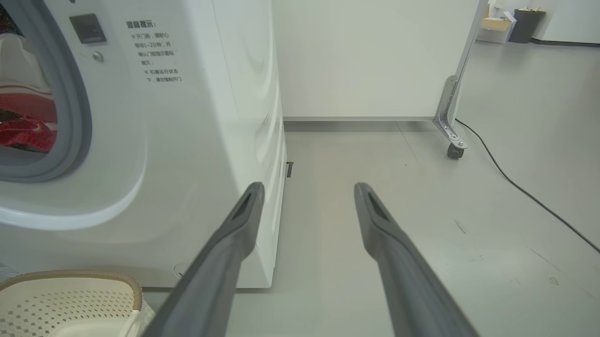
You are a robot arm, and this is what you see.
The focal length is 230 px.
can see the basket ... Y
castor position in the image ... (454, 149)
